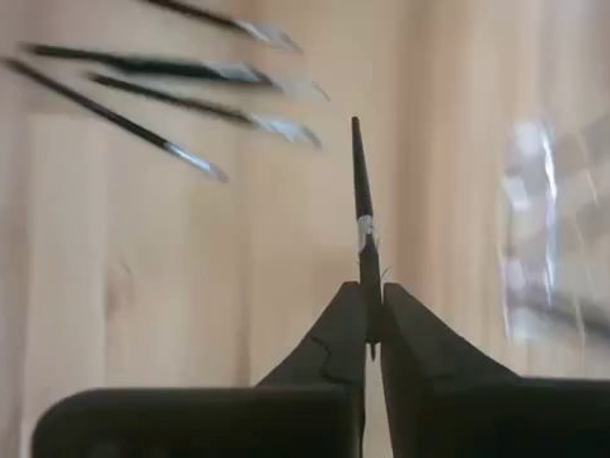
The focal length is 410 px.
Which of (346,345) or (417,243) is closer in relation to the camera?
(346,345)

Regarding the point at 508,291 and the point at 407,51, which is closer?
the point at 407,51

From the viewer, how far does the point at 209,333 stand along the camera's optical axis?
0.29 meters

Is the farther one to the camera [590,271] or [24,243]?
[590,271]

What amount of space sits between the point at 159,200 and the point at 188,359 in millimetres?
111

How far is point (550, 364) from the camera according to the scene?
1.255 feet

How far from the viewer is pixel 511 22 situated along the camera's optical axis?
347 mm

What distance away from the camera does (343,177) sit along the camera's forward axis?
31.4 cm

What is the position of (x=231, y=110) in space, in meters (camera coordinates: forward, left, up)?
(0.289, 0.050, 0.082)

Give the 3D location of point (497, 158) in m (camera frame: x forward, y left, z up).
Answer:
(0.352, -0.169, 0.062)

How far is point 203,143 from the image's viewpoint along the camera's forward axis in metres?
0.29

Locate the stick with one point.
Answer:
(364, 222)

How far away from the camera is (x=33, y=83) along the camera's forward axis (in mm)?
258

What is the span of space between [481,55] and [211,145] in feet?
0.78

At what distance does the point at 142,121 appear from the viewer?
0.902 ft

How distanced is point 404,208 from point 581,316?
0.23 m

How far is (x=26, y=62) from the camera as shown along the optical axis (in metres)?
0.26

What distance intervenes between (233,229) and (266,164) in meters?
0.05
